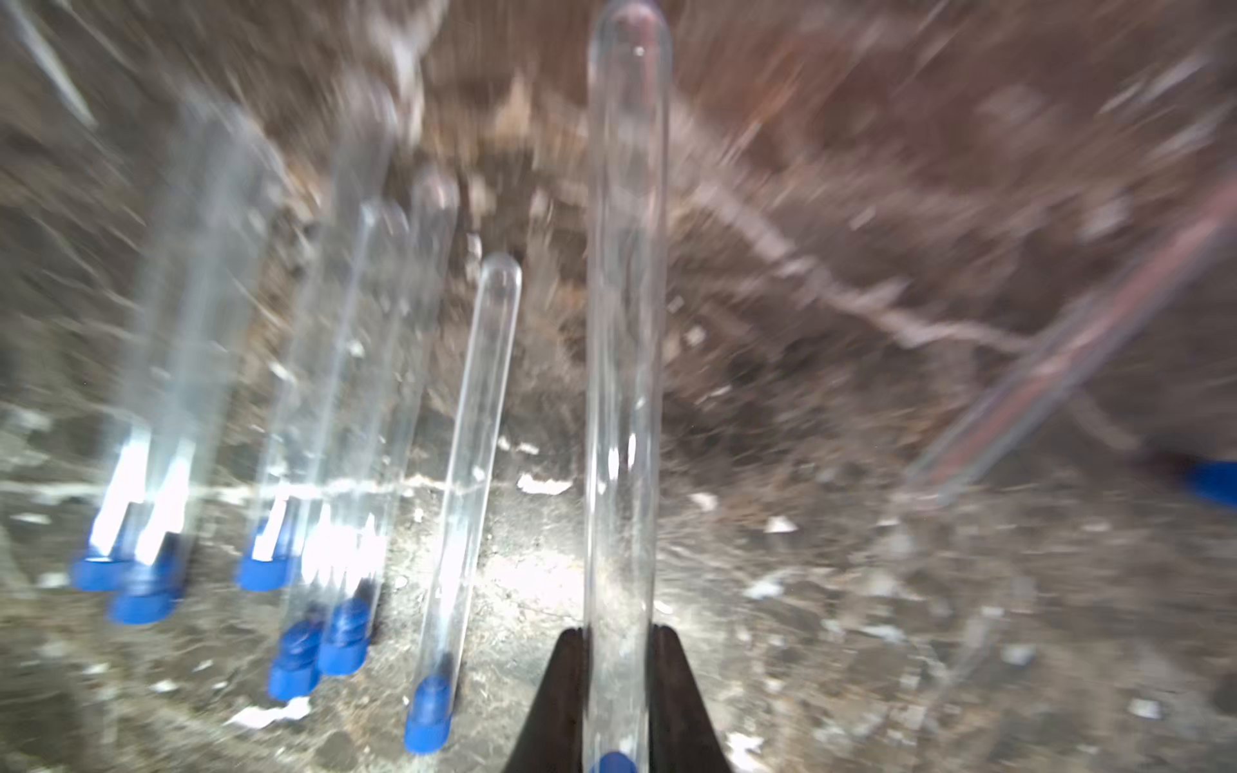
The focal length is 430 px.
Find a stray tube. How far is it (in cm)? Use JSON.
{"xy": [1070, 361], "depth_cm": 15.0}
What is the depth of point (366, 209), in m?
0.15
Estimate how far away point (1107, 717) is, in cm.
15.9
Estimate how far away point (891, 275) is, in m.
0.15
